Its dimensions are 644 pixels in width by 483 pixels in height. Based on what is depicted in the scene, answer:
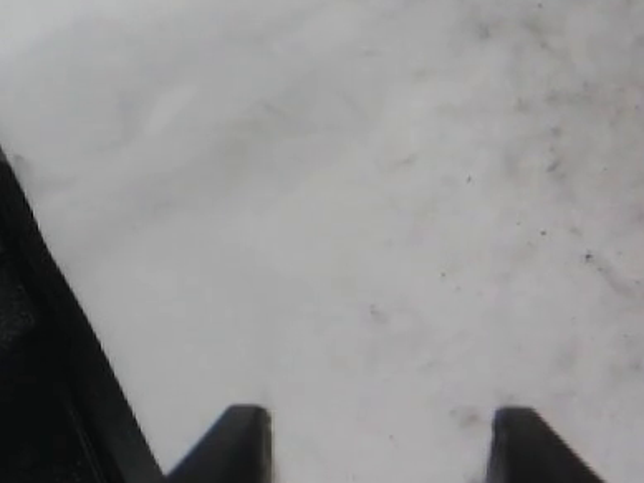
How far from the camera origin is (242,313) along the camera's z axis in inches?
14.63

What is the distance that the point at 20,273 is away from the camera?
0.421 m

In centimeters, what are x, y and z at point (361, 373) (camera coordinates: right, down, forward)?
(1.7, 5.6, 34.2)

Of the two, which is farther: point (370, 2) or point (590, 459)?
point (370, 2)

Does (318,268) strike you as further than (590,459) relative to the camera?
Yes

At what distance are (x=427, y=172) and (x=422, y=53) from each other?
6.2 centimetres

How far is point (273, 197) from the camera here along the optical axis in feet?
1.263

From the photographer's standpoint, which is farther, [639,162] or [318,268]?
[318,268]

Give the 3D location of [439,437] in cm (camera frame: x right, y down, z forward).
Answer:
(4.7, 7.8, 32.1)

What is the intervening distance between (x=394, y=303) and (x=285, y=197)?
77 mm

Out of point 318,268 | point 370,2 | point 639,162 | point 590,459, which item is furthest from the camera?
point 370,2

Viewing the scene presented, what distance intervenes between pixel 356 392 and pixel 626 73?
0.179m

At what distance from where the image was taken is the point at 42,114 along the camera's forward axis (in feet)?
1.493

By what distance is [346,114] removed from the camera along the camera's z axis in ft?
1.264

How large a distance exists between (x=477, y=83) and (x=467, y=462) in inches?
6.59

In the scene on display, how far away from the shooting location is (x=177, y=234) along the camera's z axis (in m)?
0.398

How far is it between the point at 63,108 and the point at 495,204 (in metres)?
0.245

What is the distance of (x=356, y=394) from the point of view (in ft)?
1.114

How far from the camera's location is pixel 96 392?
387mm

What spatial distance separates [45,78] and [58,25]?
0.110 ft

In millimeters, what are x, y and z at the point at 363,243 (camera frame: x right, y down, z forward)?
(18, 1, 361)

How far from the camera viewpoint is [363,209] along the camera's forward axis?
1.201ft

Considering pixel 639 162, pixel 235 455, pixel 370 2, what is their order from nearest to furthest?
pixel 235 455 < pixel 639 162 < pixel 370 2
